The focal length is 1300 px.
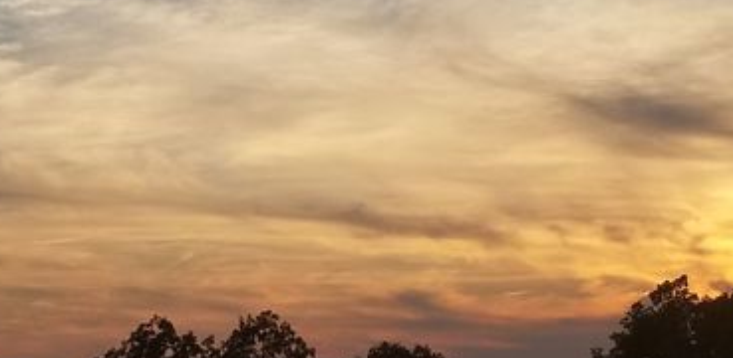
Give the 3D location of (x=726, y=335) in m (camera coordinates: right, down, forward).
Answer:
(15.15, 6.58, 55.07)

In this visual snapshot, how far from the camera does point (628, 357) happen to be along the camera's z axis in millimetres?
56650

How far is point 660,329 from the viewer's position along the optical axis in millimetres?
56595

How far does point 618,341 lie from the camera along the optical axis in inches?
2265

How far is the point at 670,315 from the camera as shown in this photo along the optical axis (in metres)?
56.6

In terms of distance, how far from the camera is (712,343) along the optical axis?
55812 millimetres

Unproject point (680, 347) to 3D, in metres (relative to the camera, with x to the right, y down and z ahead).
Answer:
(13.48, 7.21, 56.10)

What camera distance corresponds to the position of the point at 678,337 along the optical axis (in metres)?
56.2

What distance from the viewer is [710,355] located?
5546 centimetres

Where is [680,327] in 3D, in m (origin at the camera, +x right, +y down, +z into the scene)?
(13.61, 6.43, 56.67)

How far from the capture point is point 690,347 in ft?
184

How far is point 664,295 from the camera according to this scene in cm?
5865
